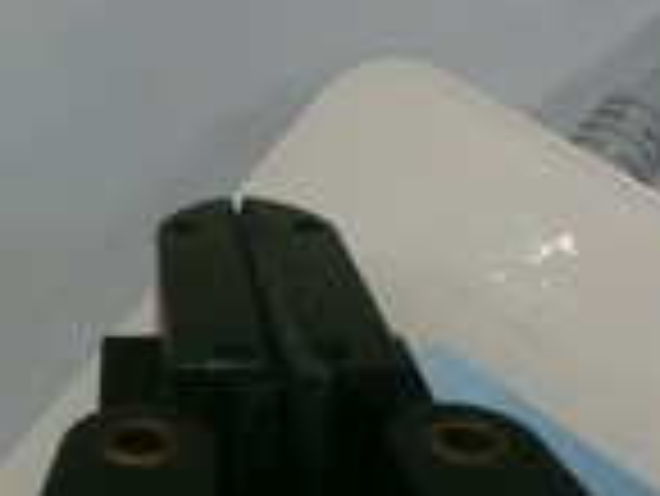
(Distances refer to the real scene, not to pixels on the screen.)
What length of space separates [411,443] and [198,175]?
0.331ft

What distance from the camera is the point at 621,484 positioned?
0.118 m

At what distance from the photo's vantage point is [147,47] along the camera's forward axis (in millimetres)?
177

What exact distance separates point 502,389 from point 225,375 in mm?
52

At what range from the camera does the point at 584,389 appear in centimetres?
12.2

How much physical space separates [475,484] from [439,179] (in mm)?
68

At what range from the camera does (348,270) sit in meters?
0.093

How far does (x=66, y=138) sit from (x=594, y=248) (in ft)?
0.299

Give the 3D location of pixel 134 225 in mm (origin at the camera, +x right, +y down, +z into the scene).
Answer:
(-33, -4, 164)

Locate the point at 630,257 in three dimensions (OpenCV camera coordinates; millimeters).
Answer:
(36, 1, 128)

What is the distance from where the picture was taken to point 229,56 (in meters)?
0.176

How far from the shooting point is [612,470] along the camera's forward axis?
0.388 ft

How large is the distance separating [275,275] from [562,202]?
0.172 ft

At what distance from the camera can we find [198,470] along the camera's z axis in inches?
2.69

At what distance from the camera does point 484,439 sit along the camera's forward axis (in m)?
0.076

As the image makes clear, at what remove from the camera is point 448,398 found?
0.121m

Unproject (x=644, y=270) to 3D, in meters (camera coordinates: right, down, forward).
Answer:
(0.037, 0.003, 0.128)
